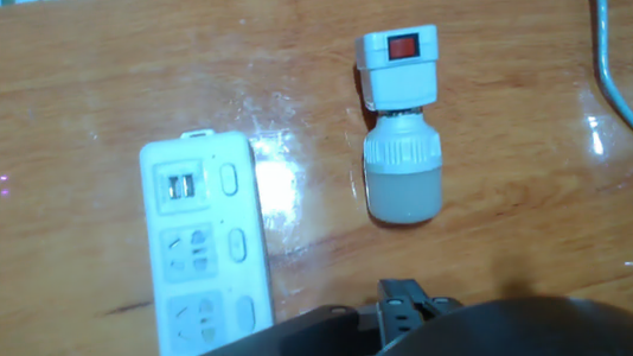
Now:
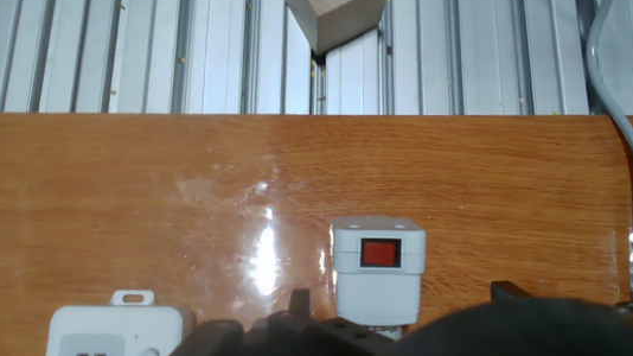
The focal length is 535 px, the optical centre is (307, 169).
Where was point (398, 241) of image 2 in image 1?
[416, 35]
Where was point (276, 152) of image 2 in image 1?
[292, 2]
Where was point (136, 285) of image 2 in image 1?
[197, 128]
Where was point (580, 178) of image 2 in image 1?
out of view
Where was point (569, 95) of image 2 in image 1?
out of view
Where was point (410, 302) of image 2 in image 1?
[429, 83]
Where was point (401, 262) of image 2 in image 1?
[420, 52]
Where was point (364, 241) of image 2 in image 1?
[389, 39]
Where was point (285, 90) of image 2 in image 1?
out of view
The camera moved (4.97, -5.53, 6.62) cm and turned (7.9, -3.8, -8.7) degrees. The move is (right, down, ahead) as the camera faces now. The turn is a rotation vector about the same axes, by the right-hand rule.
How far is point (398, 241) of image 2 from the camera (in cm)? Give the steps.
In image 1: (416, 35)
Lens distortion: small
Without the rotation = (416, 35) rotated by (-7.9, 3.8, 8.7) degrees = (464, 130)
Disparity in y = 130 - 241 = -111 px
Pixels from centre = 130 - 169 = -39 px
Depth = (focal length · move down - pixels from centre · move ahead) / disparity = (535 · (-5.53) - (-39) · 6.62) / (-111) = (-2958.55 - (-258.18)) / (-111) = -2700.37 / (-111) = 24.3 cm
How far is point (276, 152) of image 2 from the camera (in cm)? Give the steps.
In image 1: (292, 2)
Lens distortion: small
Without the rotation = (292, 2) rotated by (-7.9, 3.8, 8.7) degrees = (347, 82)
Disparity in x = 347 - 276 = 71 px
Pixels from centre = 347 - 307 = 40 px
Depth = (focal length · move right - pixels from centre · move ahead) / disparity = (535 · 4.97 - 40 · 6.62) / 71 = (2658.95 - 264.8) / 71 = 2394.15 / 71 = 33.7 cm
